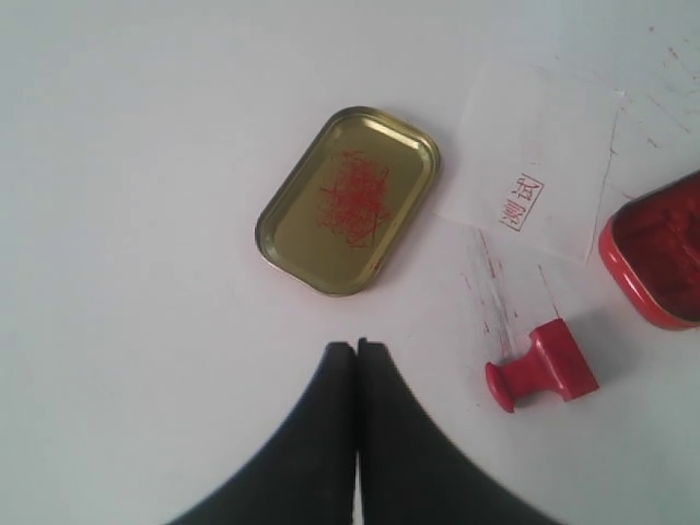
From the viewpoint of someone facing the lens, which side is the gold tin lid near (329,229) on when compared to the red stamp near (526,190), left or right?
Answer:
right
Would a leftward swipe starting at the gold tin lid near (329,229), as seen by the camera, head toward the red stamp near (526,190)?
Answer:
no
